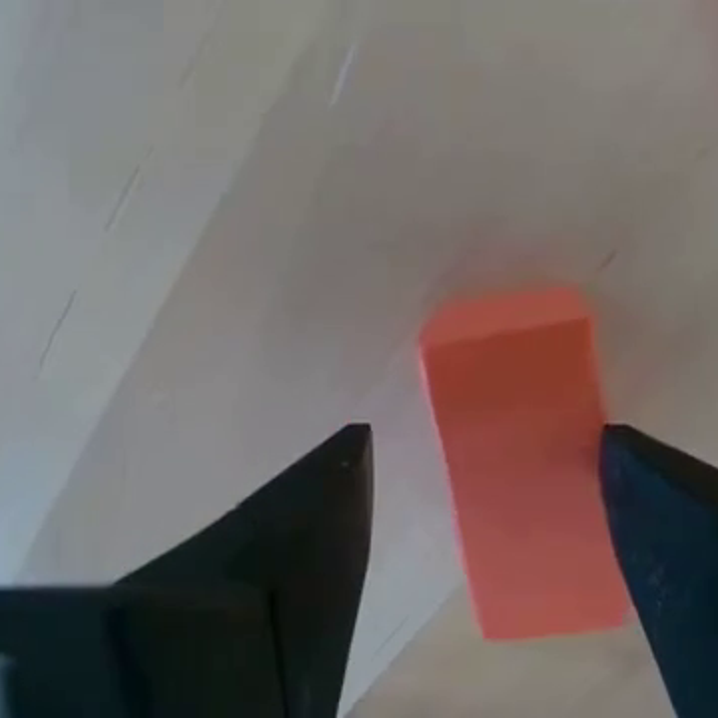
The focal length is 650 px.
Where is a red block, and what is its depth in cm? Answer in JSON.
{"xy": [513, 455], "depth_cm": 11.5}
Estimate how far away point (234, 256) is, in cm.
13.9
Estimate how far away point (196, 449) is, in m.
0.15
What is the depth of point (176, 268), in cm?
14.1
